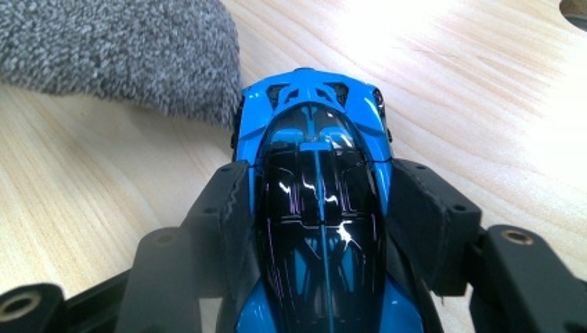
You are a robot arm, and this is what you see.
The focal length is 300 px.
Given the spot at pixel (431, 280) and the spot at pixel (539, 106), return the one farther from the camera. Tell me briefly.
The spot at pixel (539, 106) is farther.
whats closer to the camera the spot at pixel (512, 100) or the spot at pixel (465, 207)
Tell me briefly.
Pretty sure it's the spot at pixel (465, 207).
How far away from the viewer does the spot at pixel (481, 50) sit? Tell me briefly.
Approximately 18.0 cm.
Depth to the spot at pixel (241, 224), please. Tell me briefly.
Maybe 8.2 cm.
Checking: how far is the spot at pixel (26, 278) from my camera right now? Tell me briefly.
The spot at pixel (26, 278) sits about 12.2 cm away.
